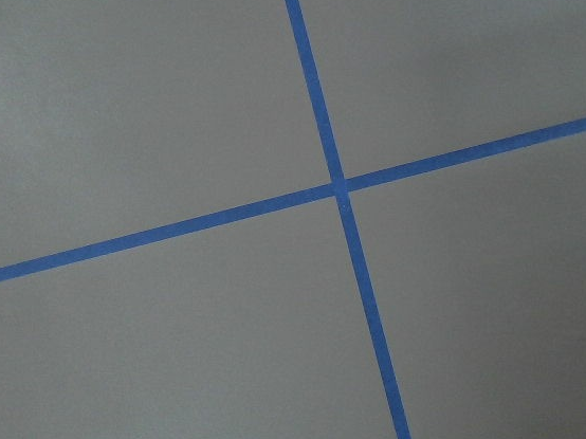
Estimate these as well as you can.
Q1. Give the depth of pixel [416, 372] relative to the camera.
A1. 0.366 m.

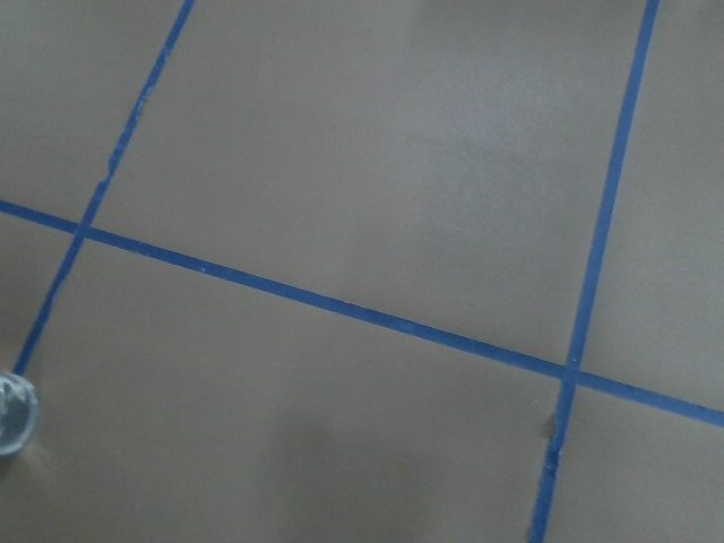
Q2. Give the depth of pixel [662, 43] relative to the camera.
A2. 0.433 m.

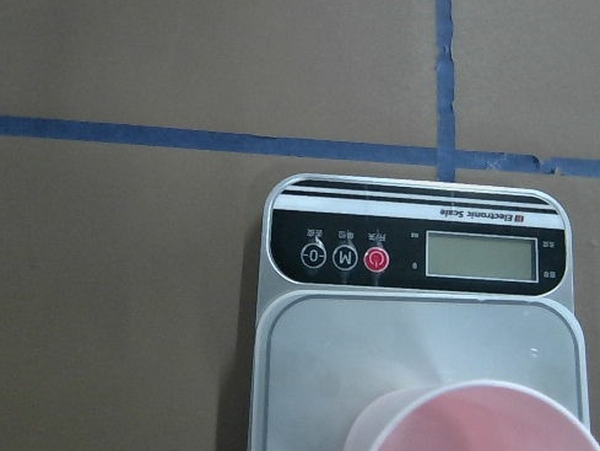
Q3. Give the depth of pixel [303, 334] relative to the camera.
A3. 0.261 m.

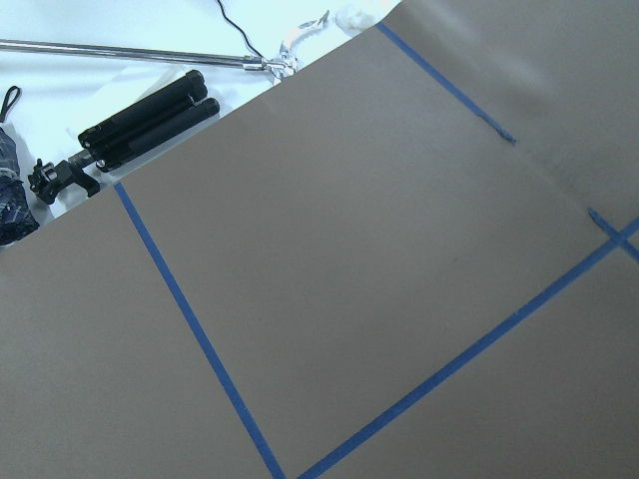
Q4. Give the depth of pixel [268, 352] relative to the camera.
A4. 0.460 m.

